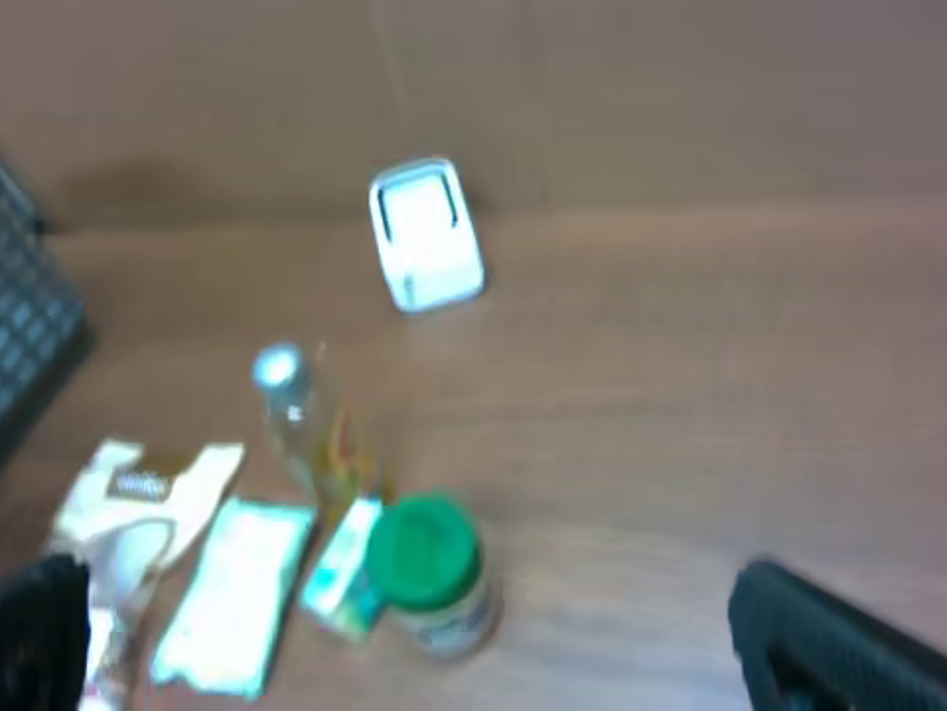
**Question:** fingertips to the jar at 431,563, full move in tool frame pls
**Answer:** Right: 1 millimeter, down: 182 millimeters, forward: 201 millimeters

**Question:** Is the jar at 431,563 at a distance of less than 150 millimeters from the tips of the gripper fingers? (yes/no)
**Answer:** No

